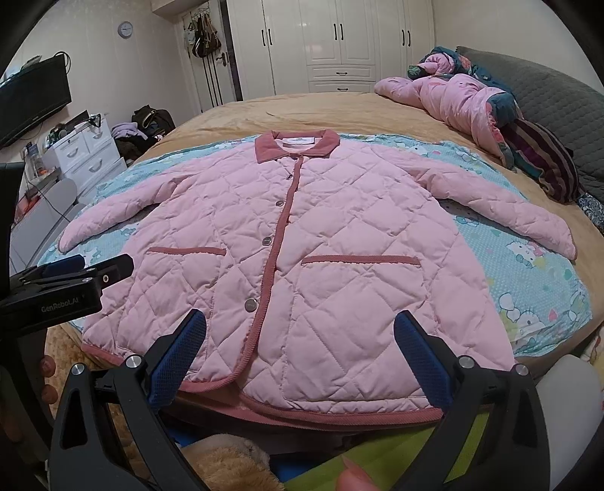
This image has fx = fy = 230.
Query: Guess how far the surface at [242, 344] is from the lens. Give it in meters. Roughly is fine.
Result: The camera is 0.21 m from the surface at [242, 344].
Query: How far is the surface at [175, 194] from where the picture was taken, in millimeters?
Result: About 444 mm.
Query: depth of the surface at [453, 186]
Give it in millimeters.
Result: About 350 mm.
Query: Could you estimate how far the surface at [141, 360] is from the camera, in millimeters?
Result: 61 mm from the camera.
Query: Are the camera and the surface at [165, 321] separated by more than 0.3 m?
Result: No
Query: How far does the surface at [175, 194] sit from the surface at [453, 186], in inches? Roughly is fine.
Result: Roughly 22 in in a straight line.
